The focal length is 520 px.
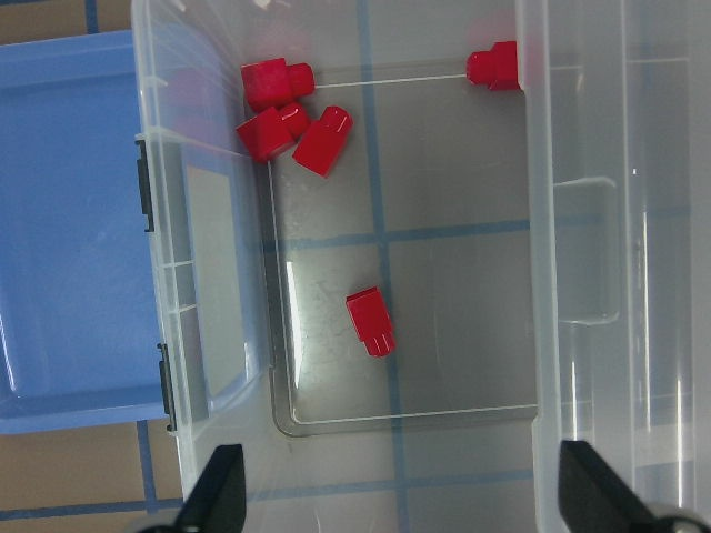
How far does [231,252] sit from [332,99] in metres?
0.166

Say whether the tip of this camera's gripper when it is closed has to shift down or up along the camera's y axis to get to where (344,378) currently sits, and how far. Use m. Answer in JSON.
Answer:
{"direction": "down", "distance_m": 0.044}

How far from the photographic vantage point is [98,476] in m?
0.488

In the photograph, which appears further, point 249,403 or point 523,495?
point 523,495

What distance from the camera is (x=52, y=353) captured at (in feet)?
1.559

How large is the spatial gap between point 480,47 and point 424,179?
121 millimetres

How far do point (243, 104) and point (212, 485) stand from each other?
14.79 inches

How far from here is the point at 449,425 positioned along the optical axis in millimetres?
481

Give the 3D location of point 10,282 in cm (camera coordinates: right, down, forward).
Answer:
(-31.7, 1.3, 46.9)

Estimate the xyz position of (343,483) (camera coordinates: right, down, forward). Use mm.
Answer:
(-14, 203, 487)

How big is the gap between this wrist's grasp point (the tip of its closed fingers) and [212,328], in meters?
0.219

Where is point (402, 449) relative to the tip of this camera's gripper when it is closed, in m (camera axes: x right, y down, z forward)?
(0.029, 0.112, 0.323)

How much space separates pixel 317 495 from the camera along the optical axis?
0.488m

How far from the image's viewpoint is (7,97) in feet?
1.480

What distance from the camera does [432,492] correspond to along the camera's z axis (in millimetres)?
488

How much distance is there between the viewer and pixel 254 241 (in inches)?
17.78

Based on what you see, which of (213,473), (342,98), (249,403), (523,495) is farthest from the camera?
(523,495)

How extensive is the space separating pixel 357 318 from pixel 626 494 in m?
0.329

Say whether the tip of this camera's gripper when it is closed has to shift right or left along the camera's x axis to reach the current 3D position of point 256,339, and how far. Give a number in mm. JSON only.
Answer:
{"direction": "left", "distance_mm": 100}

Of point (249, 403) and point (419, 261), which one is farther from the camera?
point (419, 261)

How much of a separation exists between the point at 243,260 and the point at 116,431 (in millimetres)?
220

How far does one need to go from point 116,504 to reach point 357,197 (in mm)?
371

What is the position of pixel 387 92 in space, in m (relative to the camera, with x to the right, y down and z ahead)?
(0.025, -0.154, 0.450)

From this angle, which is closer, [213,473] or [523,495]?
[213,473]

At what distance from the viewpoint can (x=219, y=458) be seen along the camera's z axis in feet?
0.443

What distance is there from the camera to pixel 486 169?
1.503ft

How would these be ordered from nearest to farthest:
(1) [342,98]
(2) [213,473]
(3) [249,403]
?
1. (2) [213,473]
2. (3) [249,403]
3. (1) [342,98]
